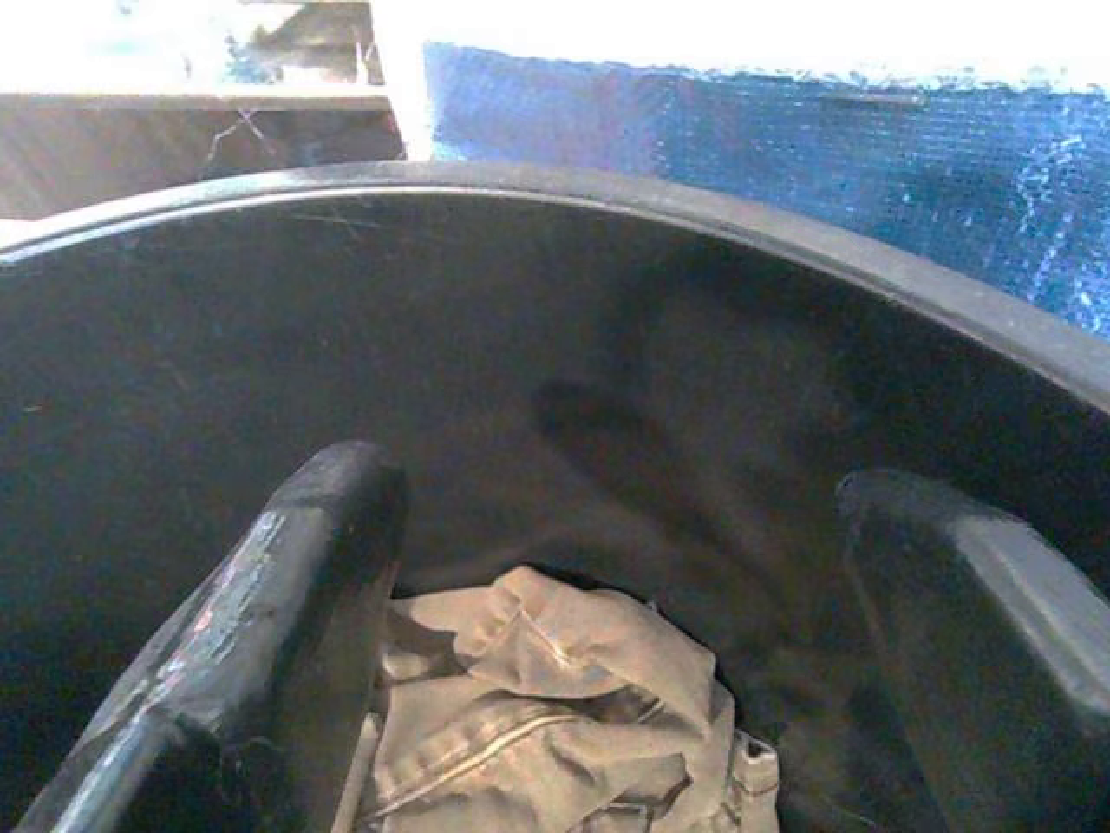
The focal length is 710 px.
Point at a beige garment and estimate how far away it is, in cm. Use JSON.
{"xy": [548, 707], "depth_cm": 22.2}
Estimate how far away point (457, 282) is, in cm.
15.5
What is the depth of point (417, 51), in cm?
26.3
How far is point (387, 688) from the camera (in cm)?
23.3
